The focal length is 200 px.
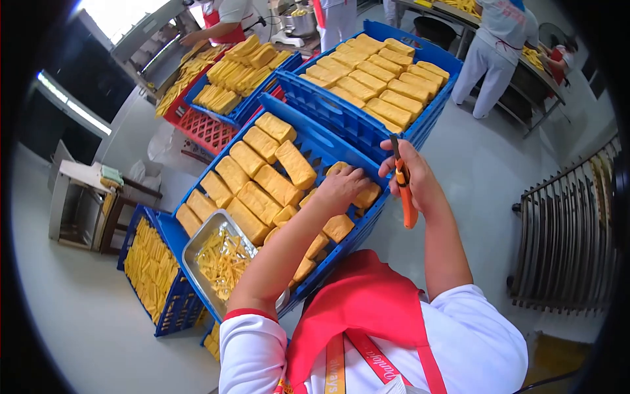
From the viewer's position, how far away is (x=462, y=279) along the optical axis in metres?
0.294

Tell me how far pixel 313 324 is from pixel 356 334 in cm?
6.9

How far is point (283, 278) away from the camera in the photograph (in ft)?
1.047

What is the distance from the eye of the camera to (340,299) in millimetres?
353

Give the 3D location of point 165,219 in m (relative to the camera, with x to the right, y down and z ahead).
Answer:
(-0.515, 0.055, 0.524)

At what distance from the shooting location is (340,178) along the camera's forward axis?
428mm

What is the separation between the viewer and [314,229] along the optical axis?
364 millimetres

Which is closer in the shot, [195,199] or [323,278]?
[195,199]

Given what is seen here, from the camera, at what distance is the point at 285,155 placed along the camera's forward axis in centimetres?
53.0

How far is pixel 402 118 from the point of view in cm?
51.0

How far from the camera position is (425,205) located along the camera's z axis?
274 mm

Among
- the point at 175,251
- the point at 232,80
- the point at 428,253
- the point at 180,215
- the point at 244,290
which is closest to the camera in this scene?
the point at 244,290

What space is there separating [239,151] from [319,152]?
0.247m

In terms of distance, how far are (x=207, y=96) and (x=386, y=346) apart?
4.093 ft

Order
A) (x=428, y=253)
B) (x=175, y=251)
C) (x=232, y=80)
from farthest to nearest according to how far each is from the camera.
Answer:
(x=232, y=80), (x=175, y=251), (x=428, y=253)

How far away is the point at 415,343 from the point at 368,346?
0.209ft

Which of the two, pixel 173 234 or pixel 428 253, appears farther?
pixel 173 234

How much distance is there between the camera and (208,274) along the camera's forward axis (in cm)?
47.0

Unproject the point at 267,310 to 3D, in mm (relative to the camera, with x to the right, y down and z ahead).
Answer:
(-80, 165, 270)

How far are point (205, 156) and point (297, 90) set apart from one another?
104.6 centimetres

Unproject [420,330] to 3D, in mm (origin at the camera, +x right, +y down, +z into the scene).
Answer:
(133, 169, 203)

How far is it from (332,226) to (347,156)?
0.634ft
